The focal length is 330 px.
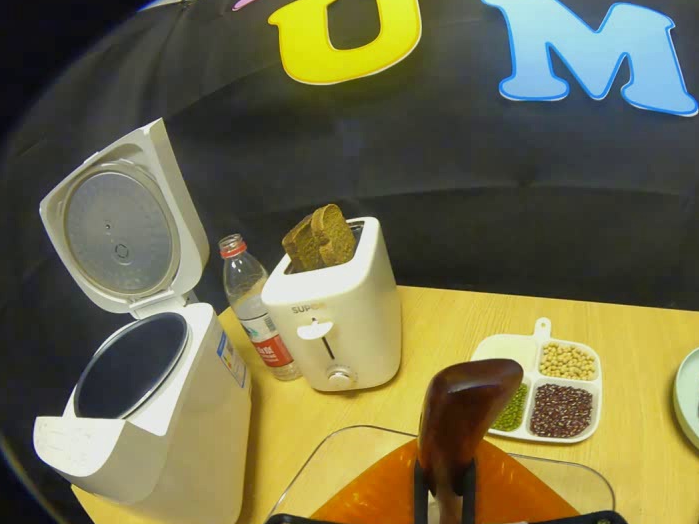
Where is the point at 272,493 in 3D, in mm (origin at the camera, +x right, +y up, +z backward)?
(-106, -263, -251)

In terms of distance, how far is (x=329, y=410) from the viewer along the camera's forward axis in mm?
349

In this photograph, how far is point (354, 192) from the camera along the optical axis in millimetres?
597

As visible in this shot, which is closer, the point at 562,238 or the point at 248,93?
the point at 562,238

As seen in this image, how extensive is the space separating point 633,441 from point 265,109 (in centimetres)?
82.6

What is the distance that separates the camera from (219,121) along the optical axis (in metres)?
0.635

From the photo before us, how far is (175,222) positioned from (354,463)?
33.2 centimetres

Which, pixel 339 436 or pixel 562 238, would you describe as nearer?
pixel 339 436

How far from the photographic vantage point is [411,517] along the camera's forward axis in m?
0.062

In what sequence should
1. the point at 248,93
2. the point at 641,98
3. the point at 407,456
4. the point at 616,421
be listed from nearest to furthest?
1. the point at 407,456
2. the point at 616,421
3. the point at 641,98
4. the point at 248,93

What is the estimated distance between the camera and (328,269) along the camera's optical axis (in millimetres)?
327

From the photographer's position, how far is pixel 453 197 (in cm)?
52.3

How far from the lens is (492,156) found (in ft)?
1.519

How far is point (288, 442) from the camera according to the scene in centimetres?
31.6

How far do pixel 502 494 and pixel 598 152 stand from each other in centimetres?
53.7

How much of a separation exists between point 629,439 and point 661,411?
0.061 metres

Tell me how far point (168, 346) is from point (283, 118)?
50.6cm

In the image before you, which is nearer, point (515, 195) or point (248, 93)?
point (515, 195)

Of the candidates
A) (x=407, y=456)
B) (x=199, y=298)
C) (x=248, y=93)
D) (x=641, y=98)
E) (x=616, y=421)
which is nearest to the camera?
(x=407, y=456)

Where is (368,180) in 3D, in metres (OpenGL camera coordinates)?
(0.028, 0.169, -0.575)

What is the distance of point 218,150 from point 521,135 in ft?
2.029

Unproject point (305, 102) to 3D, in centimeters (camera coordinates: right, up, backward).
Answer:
(-10.7, 34.7, -55.0)

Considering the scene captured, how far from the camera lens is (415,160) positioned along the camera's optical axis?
1.722ft
